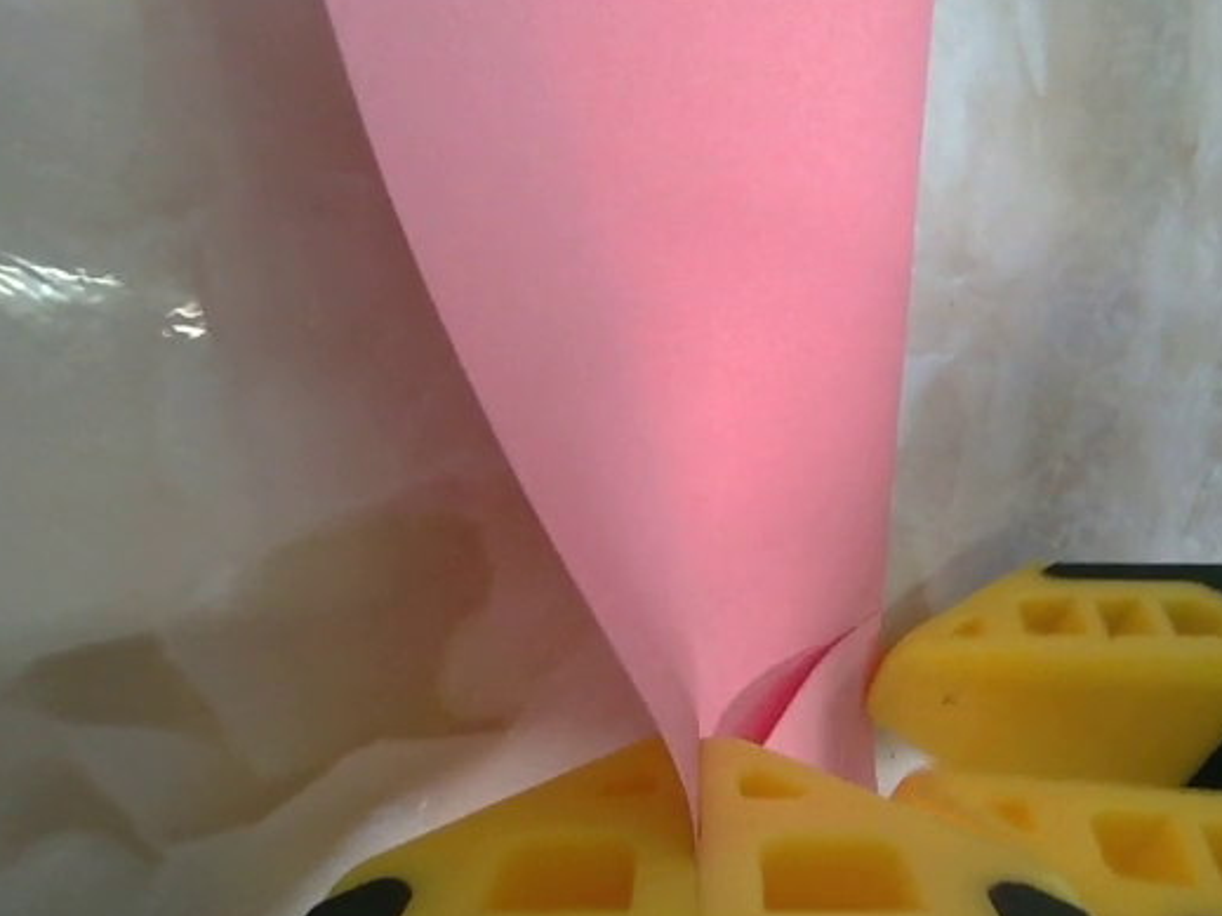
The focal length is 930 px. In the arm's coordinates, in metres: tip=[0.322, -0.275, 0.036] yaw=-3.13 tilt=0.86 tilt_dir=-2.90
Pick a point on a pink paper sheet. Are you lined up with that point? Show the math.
Pink paper sheet: pixel (639, 85)
Going straight down, the gripper lands at: (568, 709)
Gap right in the image ≈ 0.010 m
Gap up in the image ≈ 0.068 m
Image right, in the arm's axes = (cos(yaw), sin(yaw)) = (cos(-3.13), sin(-3.13)) = (-1.000, -0.012)
Image up, in the arm's axes = (-sin(yaw), cos(yaw)) = (0.012, -1.000)
Move = gap right × image right + gap up × image up = 0.010 × (-1.000, -0.012) + 0.068 × (0.012, -1.000) = (-0.009, -0.068) m
New position = tip + move = (0.322, -0.275) + (-0.009, -0.068) = (0.313, -0.343) m
Distance to move = √((-0.009)² + (-0.068)²) = 0.069 m
Lined up (within 0.02 m)? 0.069 ≥ 0.02, so no
